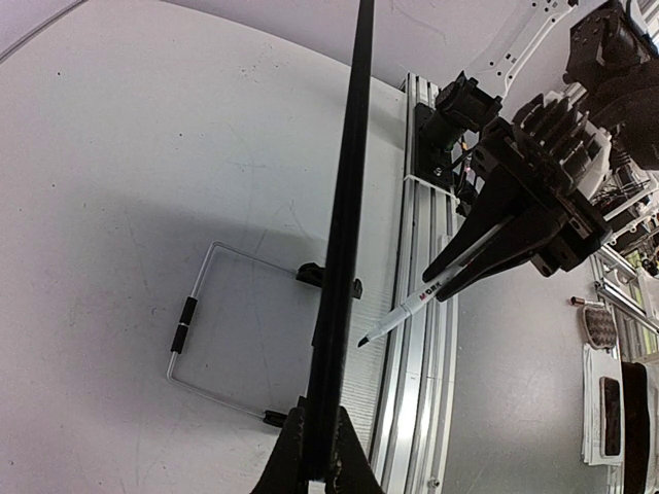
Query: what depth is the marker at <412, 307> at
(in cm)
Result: 19.2
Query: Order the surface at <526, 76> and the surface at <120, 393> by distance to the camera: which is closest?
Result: surface at <120, 393>
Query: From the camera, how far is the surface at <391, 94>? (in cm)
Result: 63.2
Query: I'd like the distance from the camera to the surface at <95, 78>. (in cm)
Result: 41.2
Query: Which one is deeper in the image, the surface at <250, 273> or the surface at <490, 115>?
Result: surface at <490, 115>
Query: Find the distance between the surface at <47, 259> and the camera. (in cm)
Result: 28.5
